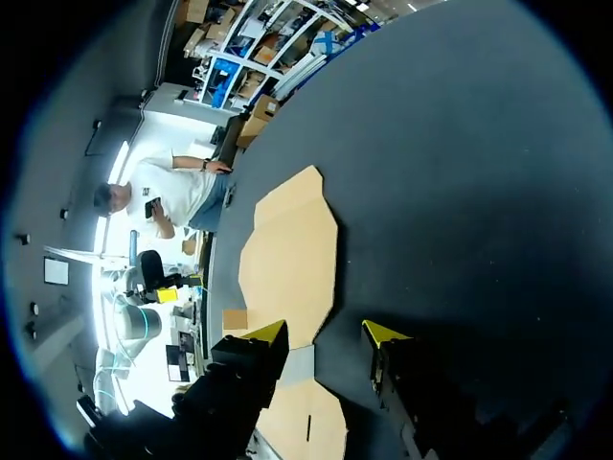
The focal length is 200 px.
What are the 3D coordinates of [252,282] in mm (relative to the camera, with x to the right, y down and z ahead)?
(-111, 59, 307)

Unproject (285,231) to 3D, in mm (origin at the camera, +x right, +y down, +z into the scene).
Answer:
(-43, -17, 243)

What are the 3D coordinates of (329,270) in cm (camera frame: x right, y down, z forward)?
(0.6, 2.1, 16.5)

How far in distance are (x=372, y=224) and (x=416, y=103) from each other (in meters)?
0.109

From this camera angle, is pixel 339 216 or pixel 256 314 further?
pixel 256 314

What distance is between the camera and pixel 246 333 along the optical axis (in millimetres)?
305

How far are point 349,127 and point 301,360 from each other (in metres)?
0.229

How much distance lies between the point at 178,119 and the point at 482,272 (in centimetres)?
386.3

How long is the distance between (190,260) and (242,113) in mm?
1957

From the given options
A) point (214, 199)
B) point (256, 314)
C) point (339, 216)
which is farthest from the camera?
point (214, 199)

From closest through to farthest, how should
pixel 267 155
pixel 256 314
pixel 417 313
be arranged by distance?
pixel 417 313 → pixel 256 314 → pixel 267 155

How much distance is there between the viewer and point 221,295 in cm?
51.0

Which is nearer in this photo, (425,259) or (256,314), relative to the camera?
(425,259)

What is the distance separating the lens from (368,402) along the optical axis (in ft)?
0.363

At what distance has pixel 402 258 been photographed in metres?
0.118

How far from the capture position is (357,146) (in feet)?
0.551

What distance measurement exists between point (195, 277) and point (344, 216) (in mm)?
367

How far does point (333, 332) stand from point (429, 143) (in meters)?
0.159

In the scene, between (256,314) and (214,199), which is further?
(214,199)

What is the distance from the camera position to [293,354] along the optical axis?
5.97 inches

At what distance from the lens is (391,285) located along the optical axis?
4.78 inches

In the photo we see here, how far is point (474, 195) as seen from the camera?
0.278 feet

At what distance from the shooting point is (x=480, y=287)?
0.251 feet
